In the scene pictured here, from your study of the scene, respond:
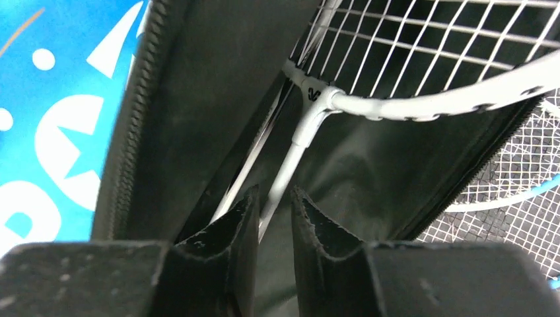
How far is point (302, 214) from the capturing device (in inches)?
4.02

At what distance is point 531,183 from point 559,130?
57mm

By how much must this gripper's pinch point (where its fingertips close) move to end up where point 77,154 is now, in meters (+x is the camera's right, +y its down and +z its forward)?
(-0.172, -0.021, 0.096)

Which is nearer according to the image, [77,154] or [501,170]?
[77,154]

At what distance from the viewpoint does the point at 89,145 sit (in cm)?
24.5

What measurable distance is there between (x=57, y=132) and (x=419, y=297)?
29.6cm

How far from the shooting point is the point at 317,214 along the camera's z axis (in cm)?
10.2

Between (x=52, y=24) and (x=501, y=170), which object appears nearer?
(x=52, y=24)

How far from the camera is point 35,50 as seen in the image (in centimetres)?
23.0

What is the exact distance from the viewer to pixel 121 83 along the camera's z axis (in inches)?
9.42

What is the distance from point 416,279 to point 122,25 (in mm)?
279

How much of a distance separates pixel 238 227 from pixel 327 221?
2.9cm

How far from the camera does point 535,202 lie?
10.88 inches

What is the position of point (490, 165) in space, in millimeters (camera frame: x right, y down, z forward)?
(205, 6, 273)

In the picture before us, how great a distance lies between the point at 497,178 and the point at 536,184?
3.9 centimetres

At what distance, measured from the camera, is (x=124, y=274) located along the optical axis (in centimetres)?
3.2

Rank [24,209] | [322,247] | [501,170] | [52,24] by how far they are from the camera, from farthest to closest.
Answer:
[501,170], [24,209], [52,24], [322,247]

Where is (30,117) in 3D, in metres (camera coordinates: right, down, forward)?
(-0.209, -0.035, 0.238)

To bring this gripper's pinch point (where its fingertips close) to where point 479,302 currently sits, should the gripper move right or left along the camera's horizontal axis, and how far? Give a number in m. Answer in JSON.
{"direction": "right", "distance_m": 0.023}

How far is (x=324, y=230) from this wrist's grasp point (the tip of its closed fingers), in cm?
6.4

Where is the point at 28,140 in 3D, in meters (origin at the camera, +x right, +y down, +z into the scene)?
(-0.213, -0.016, 0.242)

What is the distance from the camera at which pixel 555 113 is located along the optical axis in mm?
273

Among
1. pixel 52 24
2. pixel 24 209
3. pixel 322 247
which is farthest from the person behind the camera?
pixel 24 209

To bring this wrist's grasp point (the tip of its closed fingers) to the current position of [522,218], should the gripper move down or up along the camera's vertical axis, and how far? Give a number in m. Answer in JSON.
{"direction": "down", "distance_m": 0.041}

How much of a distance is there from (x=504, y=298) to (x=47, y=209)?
318 mm

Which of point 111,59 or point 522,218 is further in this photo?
point 522,218

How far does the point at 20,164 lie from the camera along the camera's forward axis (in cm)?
24.4
